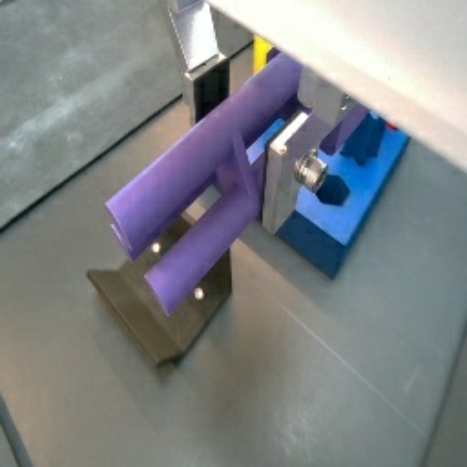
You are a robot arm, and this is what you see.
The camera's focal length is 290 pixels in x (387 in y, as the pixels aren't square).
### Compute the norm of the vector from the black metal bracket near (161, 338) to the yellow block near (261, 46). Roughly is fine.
303 millimetres

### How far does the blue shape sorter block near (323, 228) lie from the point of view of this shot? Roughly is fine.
303 millimetres

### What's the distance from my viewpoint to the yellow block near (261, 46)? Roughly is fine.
377 millimetres

